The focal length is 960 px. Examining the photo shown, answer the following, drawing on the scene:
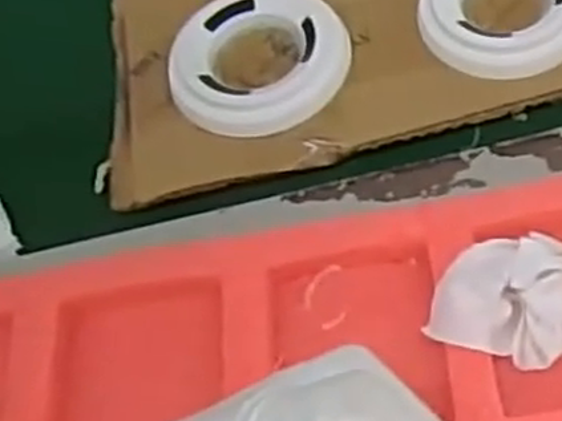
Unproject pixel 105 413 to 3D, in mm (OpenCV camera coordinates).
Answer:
(-54, 65, 330)

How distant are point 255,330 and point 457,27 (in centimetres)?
14.5

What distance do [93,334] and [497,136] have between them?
162 mm

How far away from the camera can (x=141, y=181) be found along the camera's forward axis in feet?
1.259

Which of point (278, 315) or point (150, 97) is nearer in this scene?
point (278, 315)

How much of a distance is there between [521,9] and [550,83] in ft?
0.126

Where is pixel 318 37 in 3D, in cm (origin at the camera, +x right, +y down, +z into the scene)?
(1.5, -6.9, 38.8)

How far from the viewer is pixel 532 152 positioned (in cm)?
35.3

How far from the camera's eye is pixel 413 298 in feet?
1.038

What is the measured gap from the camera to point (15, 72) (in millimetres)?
691

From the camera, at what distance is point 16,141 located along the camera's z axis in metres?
0.680

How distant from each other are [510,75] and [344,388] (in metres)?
0.188

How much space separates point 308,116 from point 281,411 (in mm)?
179

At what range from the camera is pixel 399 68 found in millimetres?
381

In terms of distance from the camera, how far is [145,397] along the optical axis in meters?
0.329

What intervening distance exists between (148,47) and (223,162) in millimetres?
70

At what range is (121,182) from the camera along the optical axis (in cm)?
38.5

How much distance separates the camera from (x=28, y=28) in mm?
697

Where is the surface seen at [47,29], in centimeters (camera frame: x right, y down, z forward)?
(-15.8, -12.7, 71.2)
